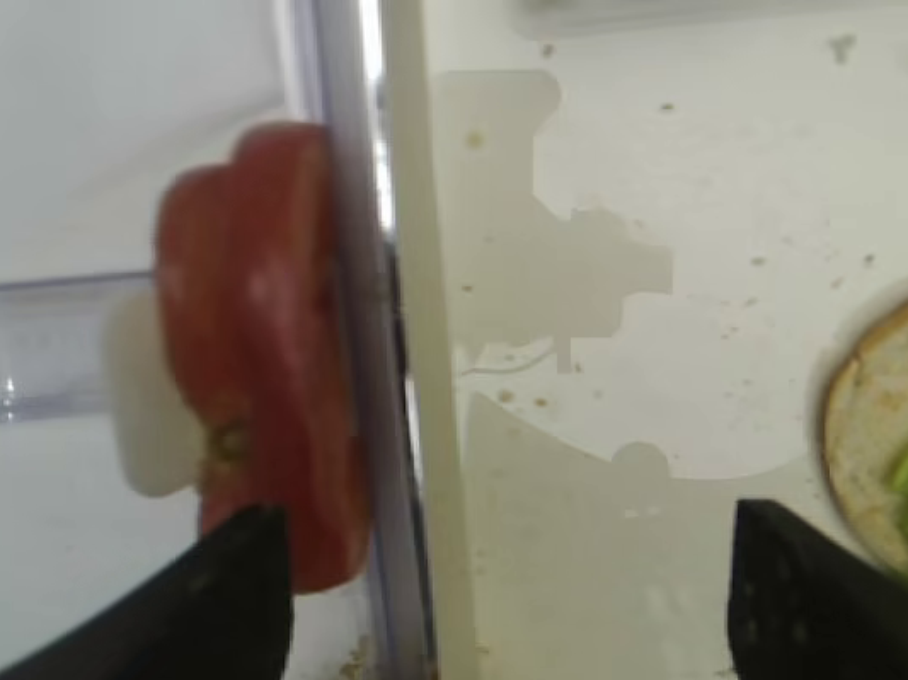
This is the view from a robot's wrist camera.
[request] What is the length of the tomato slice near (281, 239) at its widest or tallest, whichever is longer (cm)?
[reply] 8.6 cm
